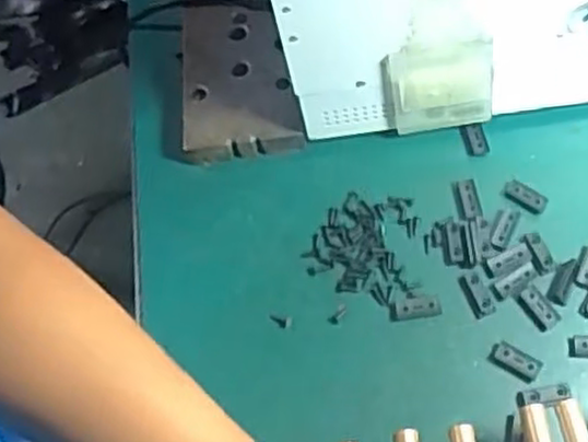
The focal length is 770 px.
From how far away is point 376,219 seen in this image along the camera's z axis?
649 millimetres

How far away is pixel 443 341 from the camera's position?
59.0cm

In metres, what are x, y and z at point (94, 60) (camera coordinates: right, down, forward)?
(-0.466, -0.386, 1.908)

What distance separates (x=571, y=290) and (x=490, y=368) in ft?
0.292

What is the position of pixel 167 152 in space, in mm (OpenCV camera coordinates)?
(-111, -63, 719)

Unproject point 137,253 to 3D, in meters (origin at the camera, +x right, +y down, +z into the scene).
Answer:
(-0.125, 0.024, 0.667)

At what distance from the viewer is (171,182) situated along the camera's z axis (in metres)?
0.702

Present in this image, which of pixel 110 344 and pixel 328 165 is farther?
pixel 328 165

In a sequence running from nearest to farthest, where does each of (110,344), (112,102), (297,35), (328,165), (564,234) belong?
(110,344), (297,35), (564,234), (328,165), (112,102)

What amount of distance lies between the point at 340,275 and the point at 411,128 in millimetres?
146

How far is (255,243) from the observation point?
26.00 inches

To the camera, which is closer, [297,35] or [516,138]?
[297,35]

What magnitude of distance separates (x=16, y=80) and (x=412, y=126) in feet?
4.967

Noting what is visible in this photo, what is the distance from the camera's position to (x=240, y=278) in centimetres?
64.3

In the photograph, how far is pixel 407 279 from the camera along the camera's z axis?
2.034 feet

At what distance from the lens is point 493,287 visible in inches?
23.63

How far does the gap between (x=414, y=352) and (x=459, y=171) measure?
163 millimetres

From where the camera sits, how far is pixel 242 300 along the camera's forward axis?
2.076 ft

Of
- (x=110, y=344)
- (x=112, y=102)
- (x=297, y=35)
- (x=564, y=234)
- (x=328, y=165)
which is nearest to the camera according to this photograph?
(x=110, y=344)

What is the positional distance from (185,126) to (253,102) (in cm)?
6.3

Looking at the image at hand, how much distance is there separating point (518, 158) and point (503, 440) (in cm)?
23.5

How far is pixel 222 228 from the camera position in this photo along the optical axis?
671 mm

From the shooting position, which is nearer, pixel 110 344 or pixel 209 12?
pixel 110 344
